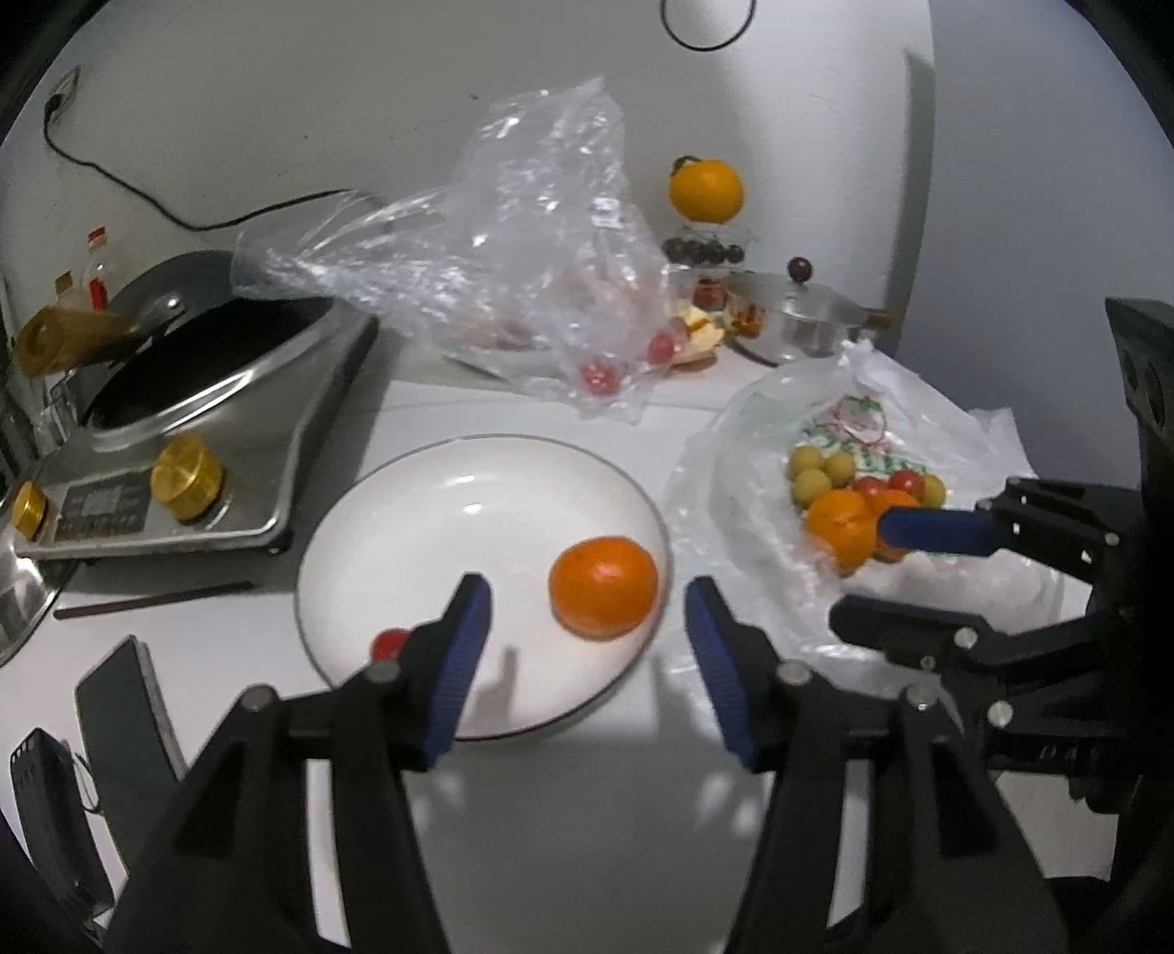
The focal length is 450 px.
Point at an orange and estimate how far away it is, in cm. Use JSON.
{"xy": [604, 577], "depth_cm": 17.1}
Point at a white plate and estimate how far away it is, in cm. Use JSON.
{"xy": [456, 529], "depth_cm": 24.3}
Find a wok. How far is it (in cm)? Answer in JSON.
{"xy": [199, 412], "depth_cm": 20.5}
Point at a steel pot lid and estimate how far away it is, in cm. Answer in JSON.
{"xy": [797, 293], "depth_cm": 40.3}
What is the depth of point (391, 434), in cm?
32.8
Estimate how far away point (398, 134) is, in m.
0.416
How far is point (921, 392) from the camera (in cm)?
40.1
